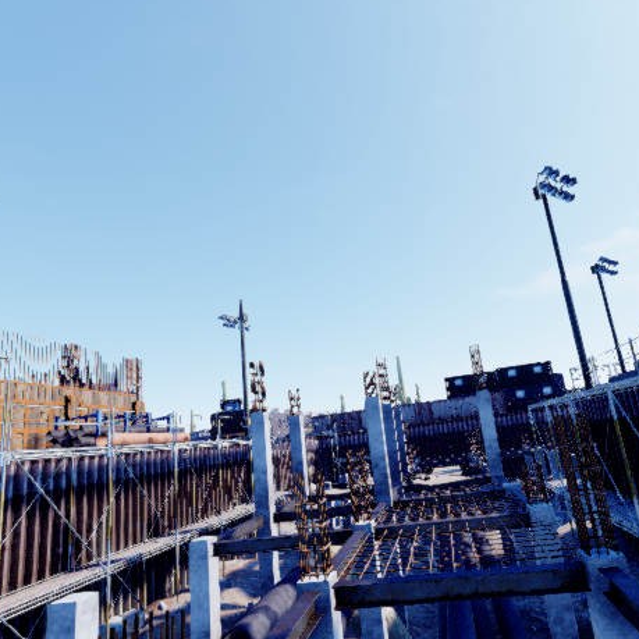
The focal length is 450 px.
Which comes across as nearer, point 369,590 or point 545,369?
point 369,590

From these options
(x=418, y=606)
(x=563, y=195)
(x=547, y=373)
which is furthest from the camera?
(x=547, y=373)

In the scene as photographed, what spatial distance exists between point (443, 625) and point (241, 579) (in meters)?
12.9

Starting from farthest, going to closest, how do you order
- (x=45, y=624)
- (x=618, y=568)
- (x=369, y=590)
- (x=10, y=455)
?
1. (x=45, y=624)
2. (x=10, y=455)
3. (x=369, y=590)
4. (x=618, y=568)

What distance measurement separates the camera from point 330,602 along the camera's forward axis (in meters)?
7.77

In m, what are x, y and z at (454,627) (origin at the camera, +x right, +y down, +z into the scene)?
(3.24, 7.28, 10.05)

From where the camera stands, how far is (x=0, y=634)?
541 inches

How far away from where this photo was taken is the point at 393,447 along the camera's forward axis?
73.4ft

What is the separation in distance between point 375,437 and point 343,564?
318 inches

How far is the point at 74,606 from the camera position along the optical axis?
9.03 meters

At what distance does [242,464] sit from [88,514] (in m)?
13.5

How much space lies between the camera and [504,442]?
141 feet

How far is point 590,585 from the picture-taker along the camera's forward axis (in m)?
6.80

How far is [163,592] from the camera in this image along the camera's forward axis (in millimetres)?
20693

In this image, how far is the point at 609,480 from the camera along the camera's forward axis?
1719 centimetres

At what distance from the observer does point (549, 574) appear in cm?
714

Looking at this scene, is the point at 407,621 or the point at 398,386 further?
the point at 398,386

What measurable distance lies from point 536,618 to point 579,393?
23.6 ft

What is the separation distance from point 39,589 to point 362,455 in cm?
1035

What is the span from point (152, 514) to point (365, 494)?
1204cm

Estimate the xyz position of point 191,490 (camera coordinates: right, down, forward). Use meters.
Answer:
(-6.49, 9.05, 24.12)

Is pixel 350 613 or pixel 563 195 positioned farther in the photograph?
pixel 563 195

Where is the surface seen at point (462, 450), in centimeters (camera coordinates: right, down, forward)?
(1493, 1350, 4388)
